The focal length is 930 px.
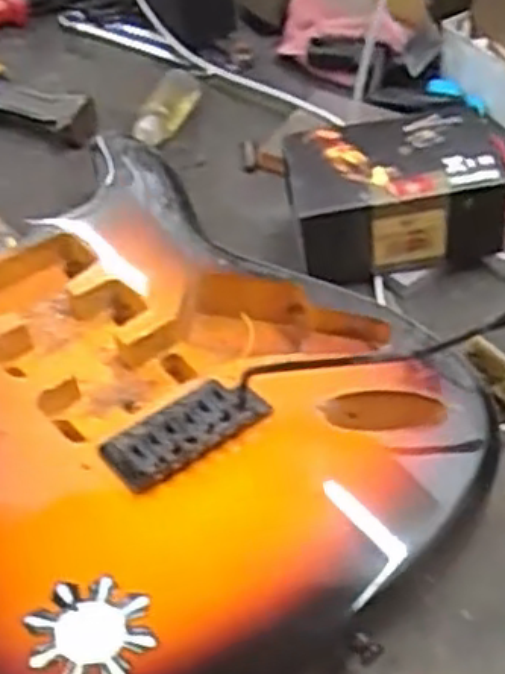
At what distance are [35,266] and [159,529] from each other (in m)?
0.22

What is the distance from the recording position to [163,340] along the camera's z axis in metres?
0.55

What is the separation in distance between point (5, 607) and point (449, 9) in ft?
1.97

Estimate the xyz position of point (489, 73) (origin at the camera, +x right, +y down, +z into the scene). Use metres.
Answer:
(0.186, -0.202, 0.744)

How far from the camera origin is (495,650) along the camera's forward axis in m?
0.43

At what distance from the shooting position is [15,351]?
54.6cm

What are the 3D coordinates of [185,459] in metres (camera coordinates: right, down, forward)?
(-0.033, 0.062, 0.464)

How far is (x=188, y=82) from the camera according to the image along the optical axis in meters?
0.79

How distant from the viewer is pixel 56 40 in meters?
0.85

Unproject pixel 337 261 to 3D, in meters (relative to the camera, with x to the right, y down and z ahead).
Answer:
(0.057, -0.047, 0.621)

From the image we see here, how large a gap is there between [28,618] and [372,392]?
21.0 cm

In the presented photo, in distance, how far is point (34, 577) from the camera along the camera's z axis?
1.397ft

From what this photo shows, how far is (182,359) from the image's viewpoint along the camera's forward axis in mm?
552

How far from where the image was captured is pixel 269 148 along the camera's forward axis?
2.391ft

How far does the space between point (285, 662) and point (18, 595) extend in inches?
4.90

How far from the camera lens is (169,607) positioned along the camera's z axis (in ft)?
1.35

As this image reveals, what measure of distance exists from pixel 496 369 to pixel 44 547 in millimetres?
273

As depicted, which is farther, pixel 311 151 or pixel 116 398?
pixel 311 151

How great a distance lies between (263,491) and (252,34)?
1.728 ft
